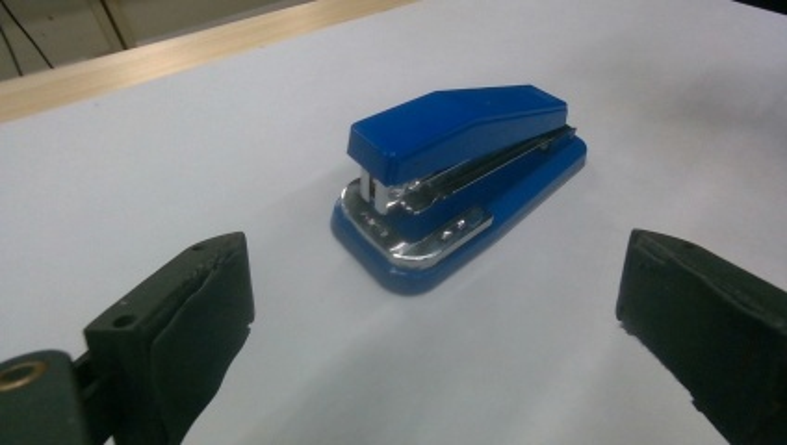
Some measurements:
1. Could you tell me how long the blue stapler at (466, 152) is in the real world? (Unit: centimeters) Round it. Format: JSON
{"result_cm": 11}
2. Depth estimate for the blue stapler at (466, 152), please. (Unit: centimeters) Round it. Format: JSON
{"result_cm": 15}
